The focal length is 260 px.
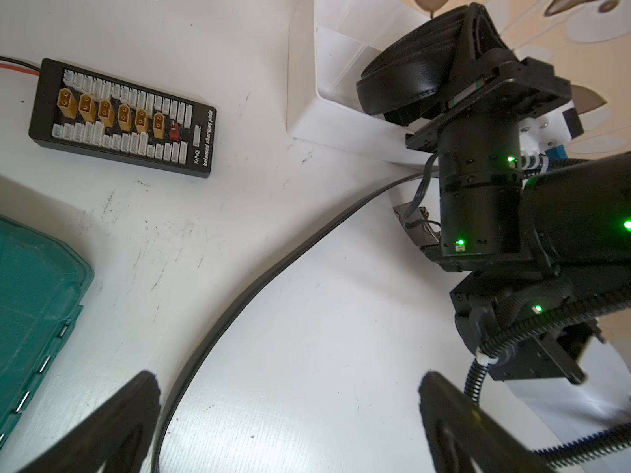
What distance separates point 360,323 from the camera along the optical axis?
0.345 m

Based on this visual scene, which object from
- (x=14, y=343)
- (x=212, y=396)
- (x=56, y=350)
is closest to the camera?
(x=14, y=343)

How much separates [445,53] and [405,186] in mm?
193

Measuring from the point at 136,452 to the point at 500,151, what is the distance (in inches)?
10.62

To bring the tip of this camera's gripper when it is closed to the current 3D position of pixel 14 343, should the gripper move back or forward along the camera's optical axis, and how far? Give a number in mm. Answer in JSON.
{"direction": "forward", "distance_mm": 58}

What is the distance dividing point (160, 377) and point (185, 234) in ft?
0.413

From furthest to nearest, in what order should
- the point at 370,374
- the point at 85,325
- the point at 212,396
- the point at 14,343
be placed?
the point at 370,374, the point at 212,396, the point at 85,325, the point at 14,343

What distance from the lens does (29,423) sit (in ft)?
0.604

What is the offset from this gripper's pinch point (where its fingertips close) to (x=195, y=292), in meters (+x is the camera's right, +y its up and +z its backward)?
(-0.111, -0.003, -0.158)

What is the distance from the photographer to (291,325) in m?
0.299

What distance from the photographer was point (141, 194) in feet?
0.784

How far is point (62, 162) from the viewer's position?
8.31 inches

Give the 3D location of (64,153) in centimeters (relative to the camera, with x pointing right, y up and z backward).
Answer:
(-22.4, 7.0, -21.2)

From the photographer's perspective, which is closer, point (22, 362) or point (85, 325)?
point (22, 362)

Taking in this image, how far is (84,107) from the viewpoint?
202mm

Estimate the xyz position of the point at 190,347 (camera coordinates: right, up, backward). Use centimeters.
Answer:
(-12.2, -10.0, -24.6)

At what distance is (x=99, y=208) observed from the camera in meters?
0.221

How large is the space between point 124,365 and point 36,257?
0.368ft

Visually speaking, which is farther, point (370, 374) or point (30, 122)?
point (370, 374)

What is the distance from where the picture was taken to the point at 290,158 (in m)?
0.323

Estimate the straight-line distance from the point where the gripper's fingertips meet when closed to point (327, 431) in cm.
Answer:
26.5

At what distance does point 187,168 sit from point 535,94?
0.288m

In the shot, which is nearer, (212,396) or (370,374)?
(212,396)

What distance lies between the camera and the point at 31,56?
20.8 cm

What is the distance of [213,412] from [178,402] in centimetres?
3.7

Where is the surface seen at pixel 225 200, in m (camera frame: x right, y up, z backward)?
(-0.099, 0.037, -0.279)

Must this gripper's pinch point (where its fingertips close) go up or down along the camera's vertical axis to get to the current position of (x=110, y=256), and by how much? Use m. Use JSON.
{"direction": "up", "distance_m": 0.033}
